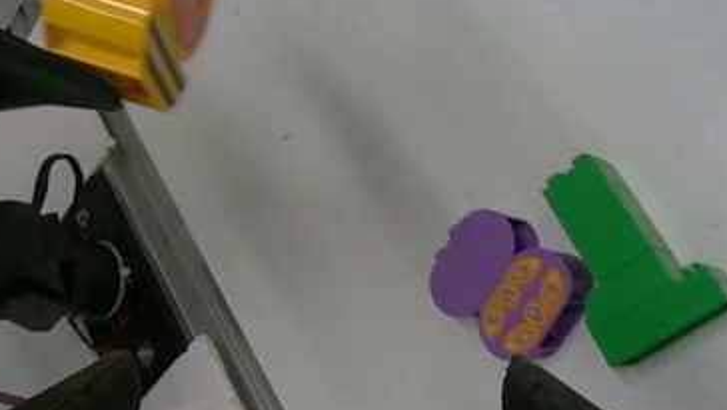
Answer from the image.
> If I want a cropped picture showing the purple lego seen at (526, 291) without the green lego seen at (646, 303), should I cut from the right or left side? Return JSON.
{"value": "right"}
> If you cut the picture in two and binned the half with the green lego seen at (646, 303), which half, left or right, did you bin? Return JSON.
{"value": "right"}
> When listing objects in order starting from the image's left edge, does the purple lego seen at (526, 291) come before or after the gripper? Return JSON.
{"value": "after"}
